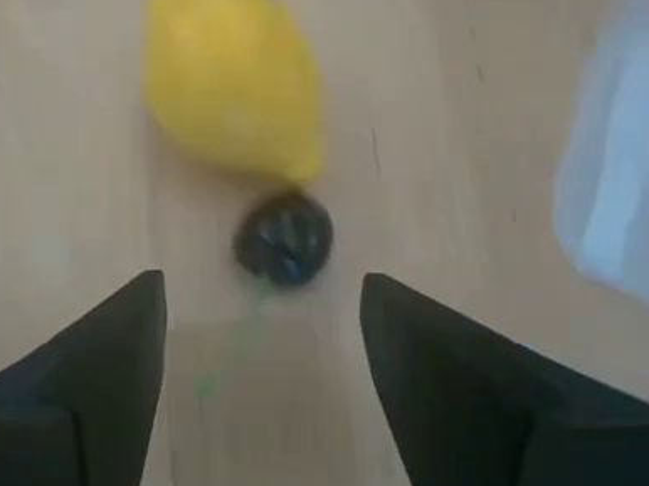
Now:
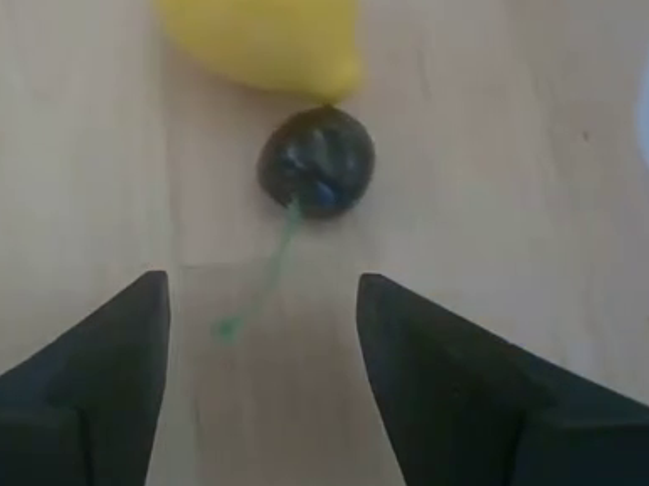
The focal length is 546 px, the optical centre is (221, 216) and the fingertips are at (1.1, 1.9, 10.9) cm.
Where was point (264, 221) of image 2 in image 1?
[239, 286]
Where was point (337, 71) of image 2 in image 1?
[303, 160]
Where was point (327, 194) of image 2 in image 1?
[292, 268]
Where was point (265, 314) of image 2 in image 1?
[242, 365]
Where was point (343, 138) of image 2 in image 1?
[307, 221]
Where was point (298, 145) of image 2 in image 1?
[269, 225]
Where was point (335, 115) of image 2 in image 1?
[301, 200]
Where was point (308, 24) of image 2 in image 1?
[277, 126]
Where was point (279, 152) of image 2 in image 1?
[253, 230]
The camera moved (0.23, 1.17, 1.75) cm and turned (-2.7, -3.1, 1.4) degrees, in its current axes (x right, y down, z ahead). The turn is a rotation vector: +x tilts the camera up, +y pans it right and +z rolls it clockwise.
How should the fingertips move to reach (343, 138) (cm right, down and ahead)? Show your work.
In image 1: (307, 221)
Lens distortion: small
With the camera's turn undone = (307, 221) rotated by (2.7, 3.1, -1.4) degrees = (337, 193)
Disparity in y = 193 - 138 = 55 px
Pixels from centre = 193 - 216 = -23 px
Depth = (focal length * move down - pixels from centre * move ahead) / disparity = (546 * 1.17 - (-23) * 1.75) / 55 = (638.82 - (-40.25)) / 55 = 679.07 / 55 = 12.3 cm
Right of the camera = (x - centre x) * depth / focal length = (343 - 221) * 12.3 / 546 = 2.7 cm
Down from the camera = (y - centre y) * depth / focal length = (138 - 216) * 12.3 / 546 = -1.8 cm
Offset = (right, down, depth) - fingertips = (2.7, -1.8, 12.3) - (1.1, 1.9, 10.9) = (1.6, -3.7, 1.4) cm
Between the fingers? no
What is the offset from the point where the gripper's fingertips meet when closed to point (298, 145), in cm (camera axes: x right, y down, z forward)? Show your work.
In image 1: (269, 225)
Lens distortion: small
With the camera's turn undone = (269, 225) rotated by (2.7, 3.1, -1.4) degrees = (299, 198)
Disparity in y = 198 - 145 = 53 px
Pixels from centre = 198 - 216 = -18 px
Depth = (focal length * move down - pixels from centre * move ahead) / disparity = (546 * 1.17 - (-18) * 1.75) / 53 = (638.82 - (-31.5)) / 53 = 670.32 / 53 = 12.6 cm
Right of the camera = (x - centre x) * depth / focal length = (298 - 221) * 12.6 / 546 = 1.8 cm
Down from the camera = (y - centre y) * depth / focal length = (145 - 216) * 12.6 / 546 = -1.6 cm
Offset = (right, down, depth) - fingertips = (1.8, -1.6, 12.6) - (1.1, 1.9, 10.9) = (0.7, -3.5, 1.7) cm
Between the fingers? no
